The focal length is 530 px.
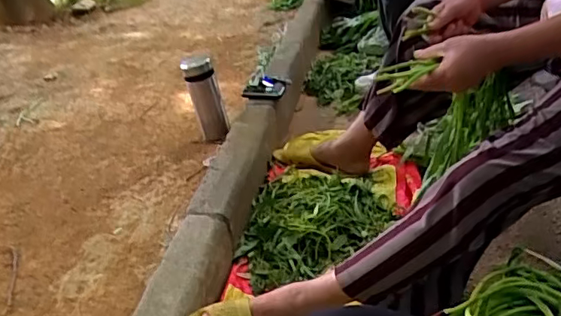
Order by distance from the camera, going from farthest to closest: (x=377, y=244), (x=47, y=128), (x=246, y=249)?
1. (x=47, y=128)
2. (x=246, y=249)
3. (x=377, y=244)

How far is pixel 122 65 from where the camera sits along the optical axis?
2204 millimetres

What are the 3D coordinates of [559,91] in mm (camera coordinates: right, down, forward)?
(443, -106, 831)

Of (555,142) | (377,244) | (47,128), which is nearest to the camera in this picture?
(555,142)

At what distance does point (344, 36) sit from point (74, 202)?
1.318 m

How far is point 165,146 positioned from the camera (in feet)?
5.004

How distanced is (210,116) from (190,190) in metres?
0.260

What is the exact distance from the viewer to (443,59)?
778 mm

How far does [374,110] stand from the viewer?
1.186m

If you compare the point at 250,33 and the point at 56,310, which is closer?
the point at 56,310

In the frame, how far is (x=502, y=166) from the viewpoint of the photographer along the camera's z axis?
786mm

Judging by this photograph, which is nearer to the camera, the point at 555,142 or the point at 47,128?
the point at 555,142

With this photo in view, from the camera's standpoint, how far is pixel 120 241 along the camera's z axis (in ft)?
3.867

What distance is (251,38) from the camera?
2290 millimetres

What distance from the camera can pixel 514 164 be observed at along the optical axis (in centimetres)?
78.2

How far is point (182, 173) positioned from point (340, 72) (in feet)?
2.427

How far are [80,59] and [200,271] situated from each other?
170.4cm

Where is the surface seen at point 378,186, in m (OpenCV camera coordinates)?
(0.236, 0.068, 1.264)

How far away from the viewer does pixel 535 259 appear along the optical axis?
3.341 feet

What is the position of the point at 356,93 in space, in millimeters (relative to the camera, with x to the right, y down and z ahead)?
(247, -208, 1709)

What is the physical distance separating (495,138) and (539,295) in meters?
0.249

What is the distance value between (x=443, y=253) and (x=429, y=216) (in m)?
0.066

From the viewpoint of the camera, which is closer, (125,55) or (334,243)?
(334,243)
